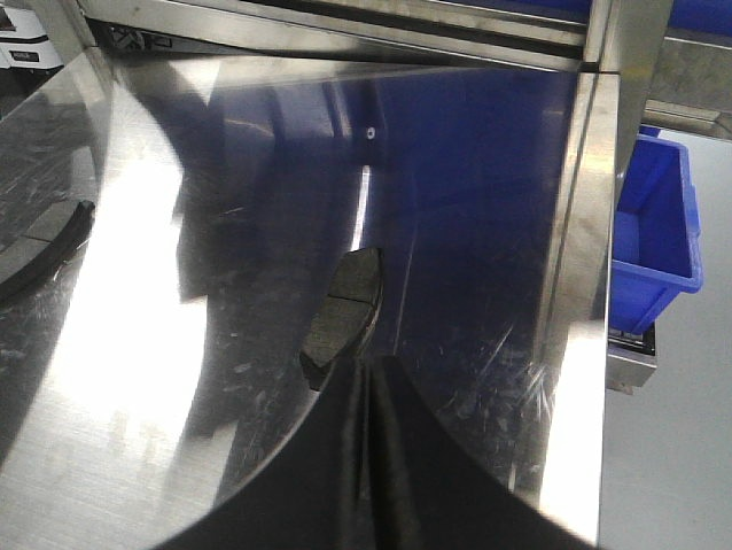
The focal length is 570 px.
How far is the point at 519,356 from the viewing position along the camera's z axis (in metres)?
0.342

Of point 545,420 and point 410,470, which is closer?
point 410,470

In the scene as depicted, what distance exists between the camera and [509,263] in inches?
15.32

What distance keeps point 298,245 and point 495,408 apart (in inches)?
7.37

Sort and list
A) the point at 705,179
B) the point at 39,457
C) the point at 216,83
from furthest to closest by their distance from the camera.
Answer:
the point at 705,179 → the point at 216,83 → the point at 39,457

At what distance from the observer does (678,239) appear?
103.6 centimetres

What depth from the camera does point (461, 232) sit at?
41.4 cm

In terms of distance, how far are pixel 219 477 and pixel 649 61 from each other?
490 mm

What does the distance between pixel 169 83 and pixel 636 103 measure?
478mm

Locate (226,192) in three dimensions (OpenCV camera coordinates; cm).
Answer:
(-11.7, -7.0, 47.4)

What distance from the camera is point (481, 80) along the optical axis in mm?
542

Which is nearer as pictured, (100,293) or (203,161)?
(100,293)

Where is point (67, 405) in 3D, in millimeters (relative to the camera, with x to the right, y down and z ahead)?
(-184, 81, 353)

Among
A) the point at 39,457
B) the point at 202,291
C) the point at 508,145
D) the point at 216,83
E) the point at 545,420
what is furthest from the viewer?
the point at 216,83

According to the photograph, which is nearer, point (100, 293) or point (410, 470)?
point (410, 470)

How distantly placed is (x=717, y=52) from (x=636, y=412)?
792mm

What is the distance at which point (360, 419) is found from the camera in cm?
9.3

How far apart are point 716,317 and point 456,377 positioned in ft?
3.721

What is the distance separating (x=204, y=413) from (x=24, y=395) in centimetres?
12.3

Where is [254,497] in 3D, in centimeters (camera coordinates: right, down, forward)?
(-1.3, 2.7, 6.9)

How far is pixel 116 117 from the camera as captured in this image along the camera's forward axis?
0.574 meters

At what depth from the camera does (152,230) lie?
453 millimetres

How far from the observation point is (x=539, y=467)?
298mm
